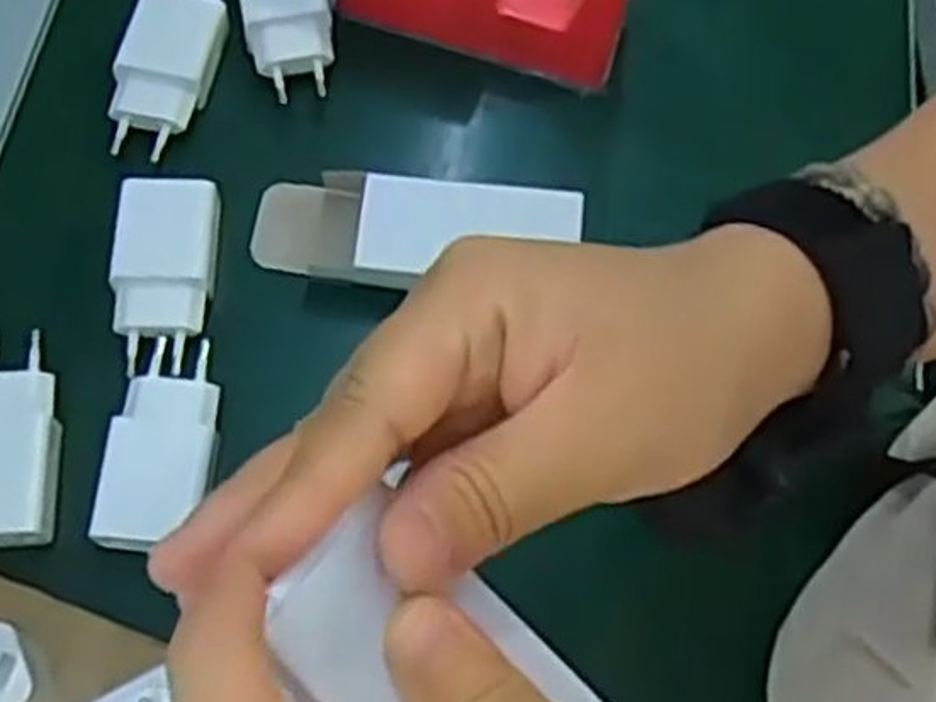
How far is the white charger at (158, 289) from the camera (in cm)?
47.1
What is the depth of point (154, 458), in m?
0.430
